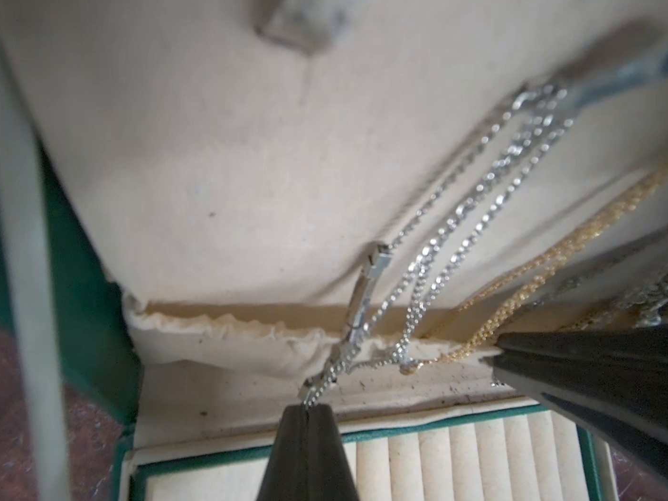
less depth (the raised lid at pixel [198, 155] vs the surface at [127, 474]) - the raised lid at pixel [198, 155]
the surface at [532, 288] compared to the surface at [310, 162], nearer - the surface at [310, 162]
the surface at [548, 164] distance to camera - 7.0 cm
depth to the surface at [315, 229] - 6.6 cm
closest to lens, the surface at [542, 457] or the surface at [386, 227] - the surface at [386, 227]
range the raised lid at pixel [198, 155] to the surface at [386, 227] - 4.1 cm
